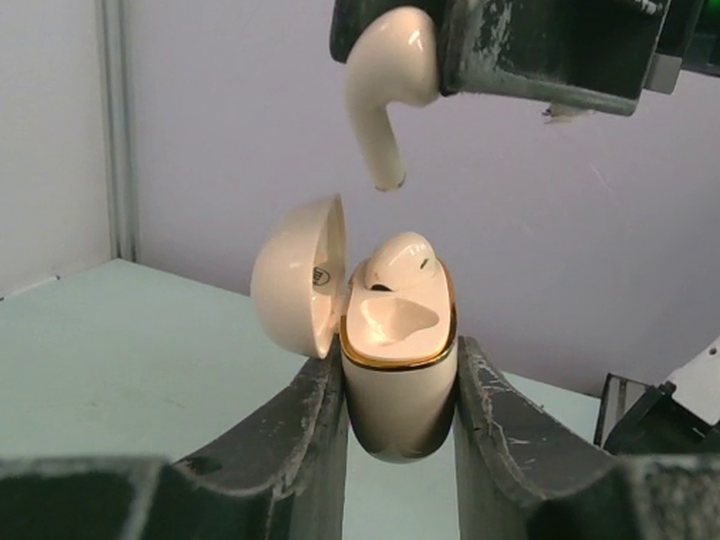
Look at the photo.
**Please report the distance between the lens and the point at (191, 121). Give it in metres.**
Roughly 0.867 metres from the viewpoint.

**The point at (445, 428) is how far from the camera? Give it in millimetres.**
I'd estimate 120 millimetres.

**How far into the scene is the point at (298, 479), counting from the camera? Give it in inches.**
The depth is 2.7 inches.

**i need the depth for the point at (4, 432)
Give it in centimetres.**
55.6 centimetres or so.

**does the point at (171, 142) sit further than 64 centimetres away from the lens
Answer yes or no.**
yes

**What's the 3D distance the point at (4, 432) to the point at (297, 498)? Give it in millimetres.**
586 millimetres or so.

